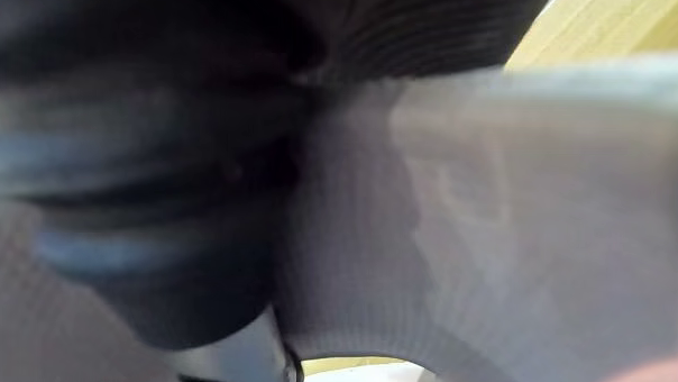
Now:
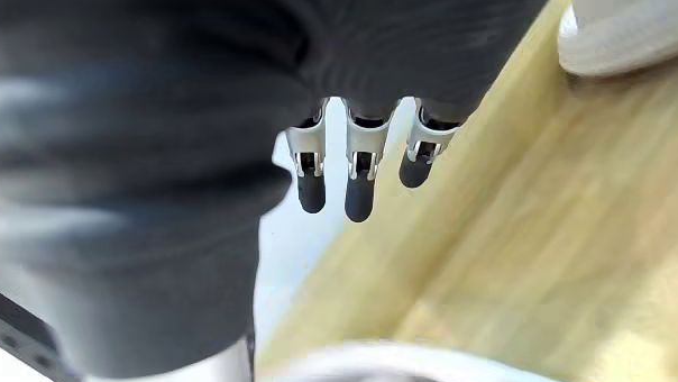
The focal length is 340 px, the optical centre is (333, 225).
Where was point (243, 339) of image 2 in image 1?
on the gripper
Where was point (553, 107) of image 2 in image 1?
out of view
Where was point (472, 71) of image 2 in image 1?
on the gripper
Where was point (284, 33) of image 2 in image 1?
on the gripper
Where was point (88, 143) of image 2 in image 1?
moved
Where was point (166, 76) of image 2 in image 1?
on the gripper
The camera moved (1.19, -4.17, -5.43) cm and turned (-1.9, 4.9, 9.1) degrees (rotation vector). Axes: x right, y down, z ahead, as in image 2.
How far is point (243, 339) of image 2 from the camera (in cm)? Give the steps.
Match in image 1: it moves with the camera, so can't triangulate
Depth by eye ≈ 6.1 cm
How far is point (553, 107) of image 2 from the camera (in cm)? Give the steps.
Match in image 1: out of view, so can't triangulate
Depth by eye ≈ 17.5 cm
